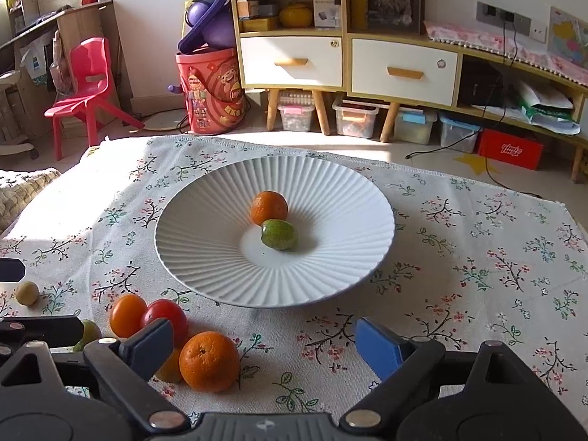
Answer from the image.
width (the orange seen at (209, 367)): 4.1 centimetres
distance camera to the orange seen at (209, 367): 20.0 centimetres
